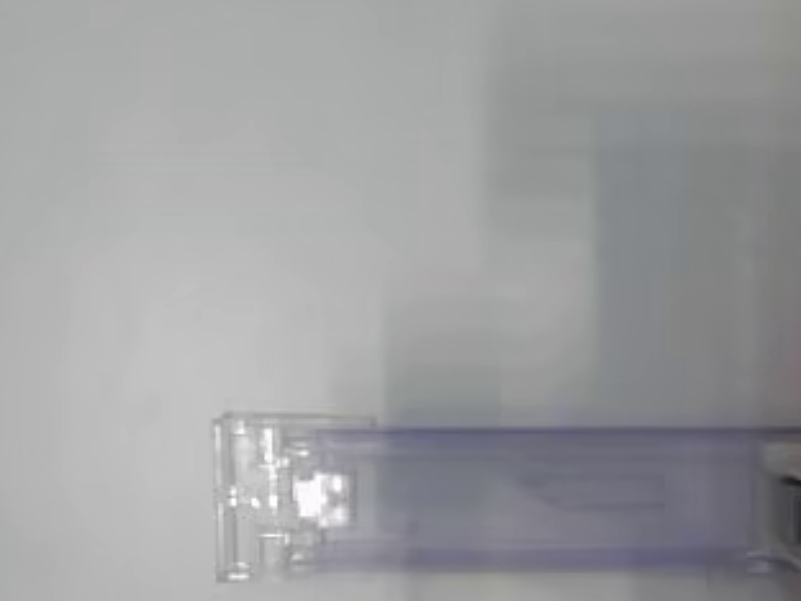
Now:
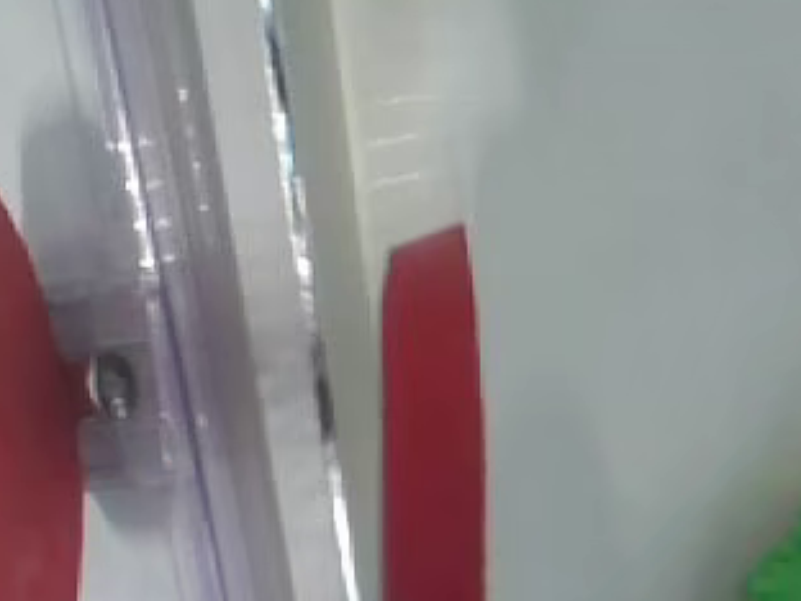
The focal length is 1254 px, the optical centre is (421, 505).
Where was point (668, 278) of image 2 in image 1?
out of view
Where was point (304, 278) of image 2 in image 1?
out of view
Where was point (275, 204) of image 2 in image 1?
out of view
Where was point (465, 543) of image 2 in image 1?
out of view
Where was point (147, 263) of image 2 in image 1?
out of view
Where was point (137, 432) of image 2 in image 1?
out of view
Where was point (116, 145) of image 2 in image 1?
out of view
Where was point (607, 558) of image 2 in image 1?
out of view
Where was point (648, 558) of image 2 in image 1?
out of view
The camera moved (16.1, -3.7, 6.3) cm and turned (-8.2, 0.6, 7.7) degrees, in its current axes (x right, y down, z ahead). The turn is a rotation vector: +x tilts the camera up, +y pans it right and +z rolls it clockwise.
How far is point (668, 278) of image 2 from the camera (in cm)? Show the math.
Same point in image 1: out of view, so can't triangulate
Estimated depth ≈ 22.6 cm
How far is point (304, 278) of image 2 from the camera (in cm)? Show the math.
Same point in image 1: out of view, so can't triangulate
Estimated depth ≈ 22.4 cm
